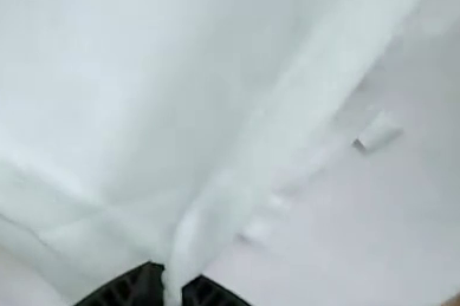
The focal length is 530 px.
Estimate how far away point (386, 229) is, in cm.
20.5
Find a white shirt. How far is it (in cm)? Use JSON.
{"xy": [114, 63], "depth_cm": 17.1}
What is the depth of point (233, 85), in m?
0.170
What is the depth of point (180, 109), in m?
0.175
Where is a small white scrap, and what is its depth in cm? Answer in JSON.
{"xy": [375, 134], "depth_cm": 18.7}
